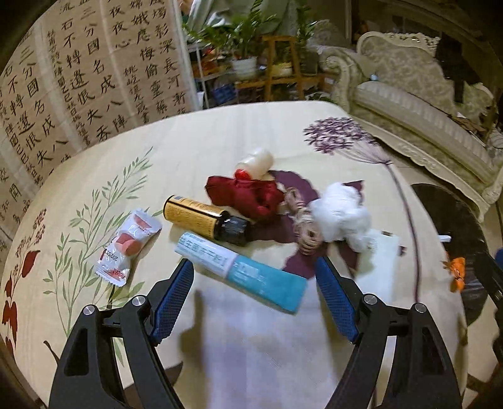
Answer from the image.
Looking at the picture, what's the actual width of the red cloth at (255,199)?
1.0 inches
